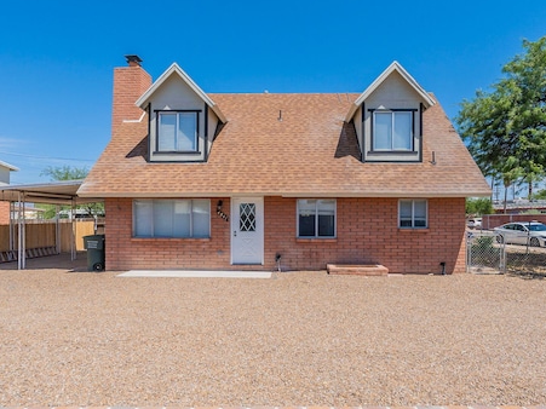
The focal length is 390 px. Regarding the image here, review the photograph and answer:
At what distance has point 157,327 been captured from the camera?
6739 millimetres

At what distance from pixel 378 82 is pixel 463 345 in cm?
949

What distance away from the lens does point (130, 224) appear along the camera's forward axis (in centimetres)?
1324

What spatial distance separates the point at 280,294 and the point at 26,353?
17.2 ft

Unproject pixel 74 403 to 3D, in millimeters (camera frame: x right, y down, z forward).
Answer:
(-2003, 2015, 4023)

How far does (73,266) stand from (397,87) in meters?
13.1

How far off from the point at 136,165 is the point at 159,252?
10.1ft

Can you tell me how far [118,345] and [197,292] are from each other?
13.0ft

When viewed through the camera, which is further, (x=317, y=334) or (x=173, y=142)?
(x=173, y=142)

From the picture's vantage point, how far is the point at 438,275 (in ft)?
40.2

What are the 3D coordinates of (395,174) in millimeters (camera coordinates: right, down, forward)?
(3973, -958, 12664)

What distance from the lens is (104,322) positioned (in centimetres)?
707

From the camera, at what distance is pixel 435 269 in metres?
12.5

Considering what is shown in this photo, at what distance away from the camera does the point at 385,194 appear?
39.5 feet

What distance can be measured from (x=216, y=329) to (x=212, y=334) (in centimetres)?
27

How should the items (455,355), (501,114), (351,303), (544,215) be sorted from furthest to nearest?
1. (544,215)
2. (501,114)
3. (351,303)
4. (455,355)

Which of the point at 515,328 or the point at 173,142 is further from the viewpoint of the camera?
the point at 173,142

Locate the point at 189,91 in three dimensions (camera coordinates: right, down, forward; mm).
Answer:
(-2825, -3839, 13675)

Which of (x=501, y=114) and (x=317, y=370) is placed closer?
(x=317, y=370)

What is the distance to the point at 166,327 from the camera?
22.1ft

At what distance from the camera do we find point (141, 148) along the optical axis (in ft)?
47.1

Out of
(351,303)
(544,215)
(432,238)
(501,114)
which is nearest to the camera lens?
(351,303)

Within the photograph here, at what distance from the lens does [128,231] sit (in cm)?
1323
